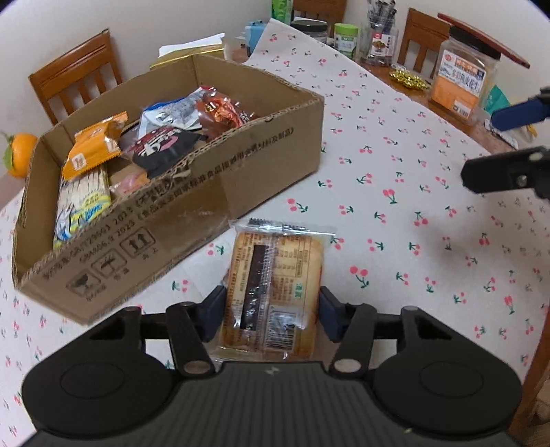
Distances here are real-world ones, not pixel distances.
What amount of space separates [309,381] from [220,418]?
0.024 metres

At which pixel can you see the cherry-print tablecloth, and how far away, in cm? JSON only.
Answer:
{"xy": [395, 213], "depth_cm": 20.3}

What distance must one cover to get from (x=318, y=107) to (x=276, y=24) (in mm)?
337

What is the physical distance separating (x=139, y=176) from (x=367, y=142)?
0.234 m

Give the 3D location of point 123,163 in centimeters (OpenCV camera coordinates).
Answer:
(-15.9, -7.2, 23.4)

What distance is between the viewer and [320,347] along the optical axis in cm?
14.6

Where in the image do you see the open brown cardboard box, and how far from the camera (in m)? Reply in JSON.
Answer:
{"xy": [220, 185], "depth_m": 0.161}

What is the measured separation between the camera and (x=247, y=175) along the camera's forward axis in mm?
171

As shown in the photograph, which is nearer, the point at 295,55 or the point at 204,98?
the point at 204,98

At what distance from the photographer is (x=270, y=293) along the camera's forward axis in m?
0.140

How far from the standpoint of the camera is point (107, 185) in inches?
7.89

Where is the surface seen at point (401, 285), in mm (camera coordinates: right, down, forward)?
(95, 40, 168)

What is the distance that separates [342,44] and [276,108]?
34.4 cm

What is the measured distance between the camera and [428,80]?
0.382 metres

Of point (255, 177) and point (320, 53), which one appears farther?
point (320, 53)

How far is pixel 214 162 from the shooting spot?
0.474ft

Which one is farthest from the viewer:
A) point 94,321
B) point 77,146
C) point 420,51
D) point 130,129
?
point 420,51

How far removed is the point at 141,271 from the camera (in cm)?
16.1

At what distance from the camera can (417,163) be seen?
0.781 feet

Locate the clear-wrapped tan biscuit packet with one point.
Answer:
(273,289)
